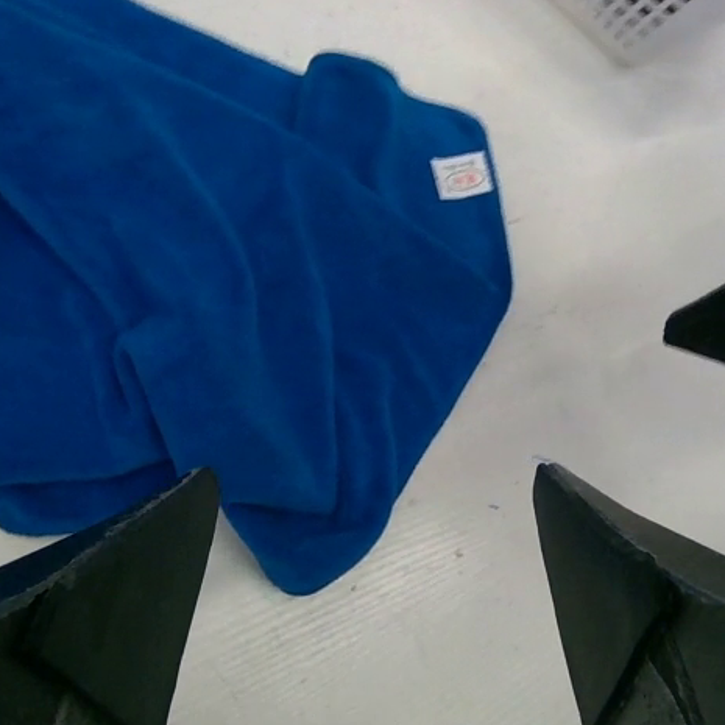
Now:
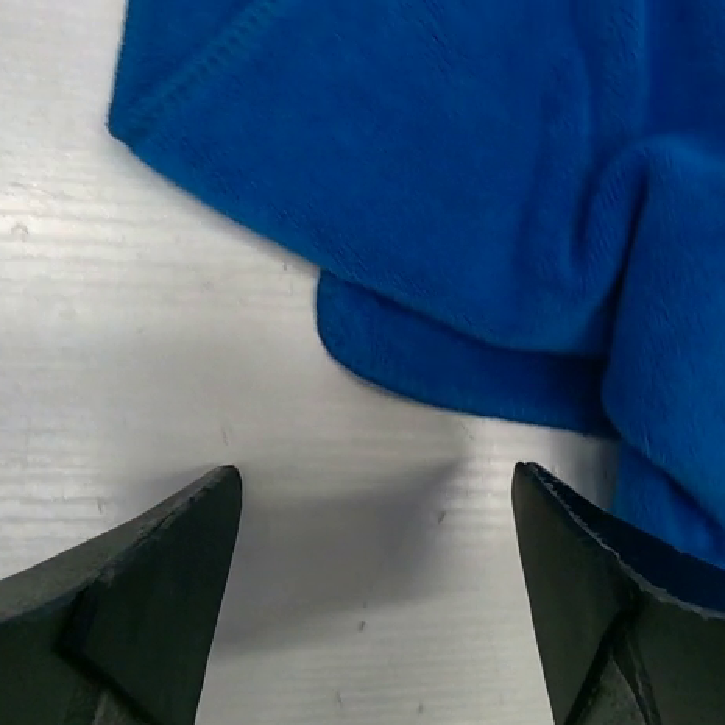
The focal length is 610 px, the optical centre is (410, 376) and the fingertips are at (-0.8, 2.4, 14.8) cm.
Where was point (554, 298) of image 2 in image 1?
[123, 436]
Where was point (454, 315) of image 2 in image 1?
[72, 473]
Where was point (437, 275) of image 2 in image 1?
[48, 457]
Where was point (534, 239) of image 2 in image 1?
[98, 409]
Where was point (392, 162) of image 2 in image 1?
out of view
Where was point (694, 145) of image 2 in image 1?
[144, 328]
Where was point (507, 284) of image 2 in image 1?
[95, 441]
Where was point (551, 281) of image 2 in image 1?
[116, 427]
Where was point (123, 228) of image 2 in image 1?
out of view
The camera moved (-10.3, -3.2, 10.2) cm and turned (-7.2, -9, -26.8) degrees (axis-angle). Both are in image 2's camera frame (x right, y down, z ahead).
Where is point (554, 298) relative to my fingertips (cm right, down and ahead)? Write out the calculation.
Match in image 1: (123, 436)
Lens distortion: small
Without the rotation = (123, 436) rotated by (7.2, 9, 26.8) degrees = (249, 253)
Shift in x = 249 - 554 = -305 px
Pixels from centre = 249 - 410 = -161 px
Depth = (focal length * move right - pixels from centre * move ahead) / shift = (610 * (-10.3) - (-161) * 10.2) / (-305) = (-6283 - (-1642.2)) / (-305) = -4640.8 / (-305) = 15.2 cm
Right of the camera = (x - centre x) * depth / focal length = (554 - 410) * 15.2 / 610 = 3.6 cm
Down from the camera = (y - centre y) * depth / focal length = (298 - 376) * 15.2 / 610 = -1.9 cm
Offset = (right, down, depth) - fingertips = (3.6, -1.9, 15.2) - (-0.8, 2.4, 14.8) = (4.4, -4.3, 0.4) cm
If I closed now, would that point be between the fingertips? no
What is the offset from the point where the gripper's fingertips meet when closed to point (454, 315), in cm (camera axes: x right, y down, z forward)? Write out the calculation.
Match in image 1: (72, 473)
Lens distortion: small
Without the rotation = (72, 473) rotated by (7.2, 9, 26.8) degrees = (195, 264)
Shift in x = 195 - 454 = -259 px
Pixels from centre = 195 - 410 = -215 px
Depth = (focal length * move right - pixels from centre * move ahead) / shift = (610 * (-10.3) - (-215) * 10.2) / (-259) = (-6283 - (-2193)) / (-259) = -4090 / (-259) = 15.8 cm
Right of the camera = (x - centre x) * depth / focal length = (454 - 410) * 15.8 / 610 = 1.1 cm
Down from the camera = (y - centre y) * depth / focal length = (315 - 376) * 15.8 / 610 = -1.6 cm
Offset = (right, down, depth) - fingertips = (1.1, -1.6, 15.8) - (-0.8, 2.4, 14.8) = (1.9, -4.0, 1.0) cm
If I closed now, would that point be between the fingertips? no
